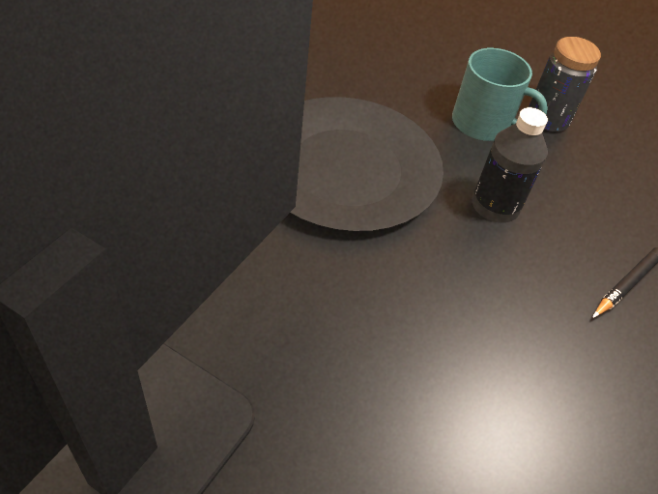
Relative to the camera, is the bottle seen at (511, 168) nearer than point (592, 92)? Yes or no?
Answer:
Yes
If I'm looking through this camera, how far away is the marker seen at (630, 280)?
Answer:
73.2 centimeters
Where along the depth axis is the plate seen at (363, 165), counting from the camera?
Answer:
82.4 centimeters
